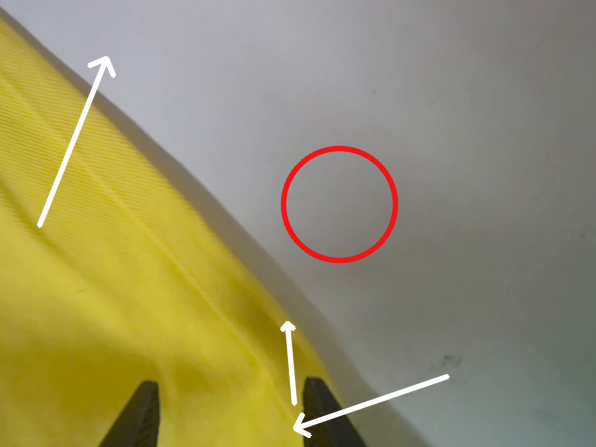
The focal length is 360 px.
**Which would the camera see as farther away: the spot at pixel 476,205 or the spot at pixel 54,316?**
spot at pixel 476,205

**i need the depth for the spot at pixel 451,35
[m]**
0.15

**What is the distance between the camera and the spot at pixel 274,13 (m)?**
0.13

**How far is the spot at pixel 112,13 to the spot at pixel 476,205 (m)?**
0.16

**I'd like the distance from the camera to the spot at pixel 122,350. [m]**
0.12

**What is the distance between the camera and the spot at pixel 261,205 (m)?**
0.14

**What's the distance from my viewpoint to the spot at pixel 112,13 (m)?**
0.12

